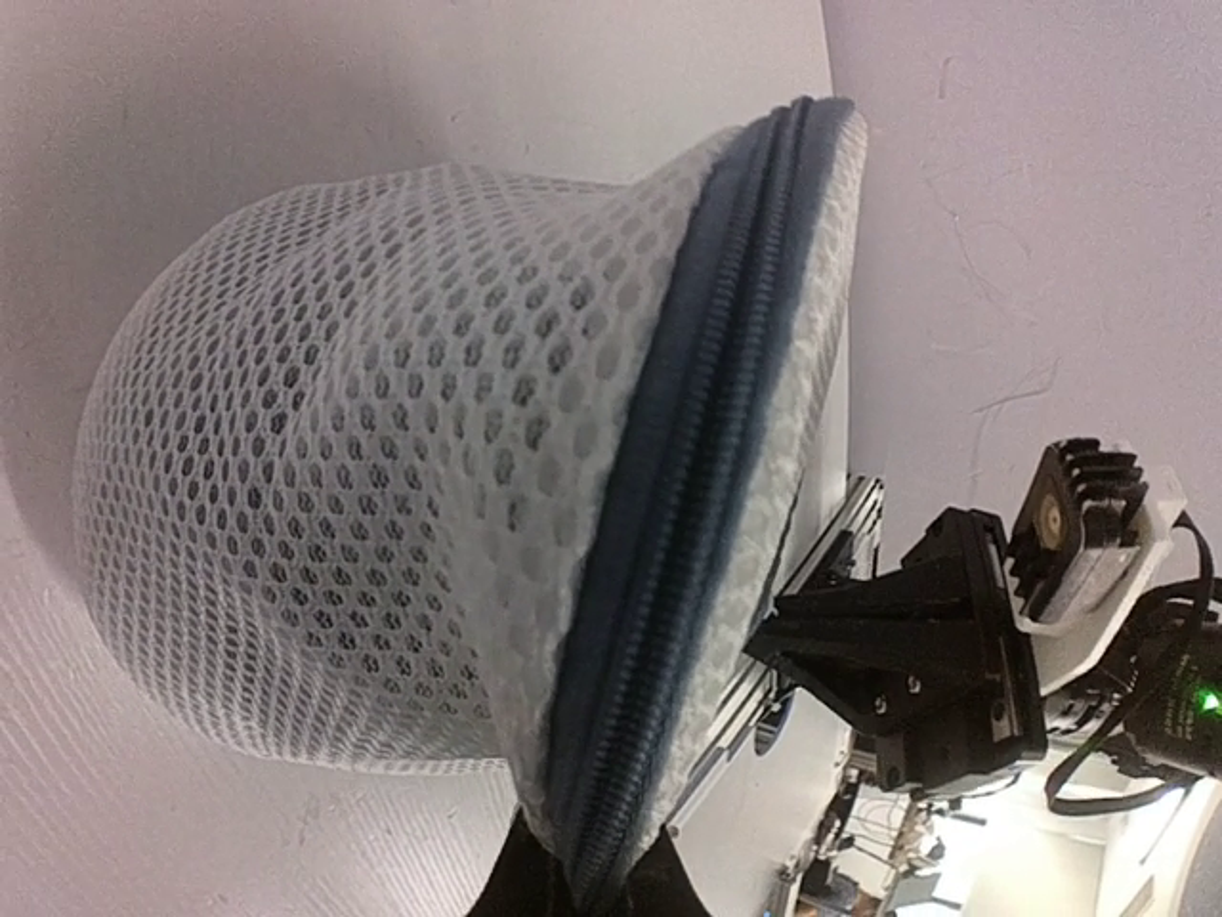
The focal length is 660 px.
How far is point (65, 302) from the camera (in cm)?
12.3
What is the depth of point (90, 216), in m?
0.124
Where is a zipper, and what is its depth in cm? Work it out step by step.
Location: (684, 459)
Endpoints: (609, 477), (739, 514)
Size in the image = sqrt((739 - 609)^2 + (514 - 477)^2) = 135 px
Actual size ≈ 1.2 cm
Depth = focal length * actual size / size in the image = 660 * 1.2 / 135 = 5.9 cm
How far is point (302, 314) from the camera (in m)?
0.094
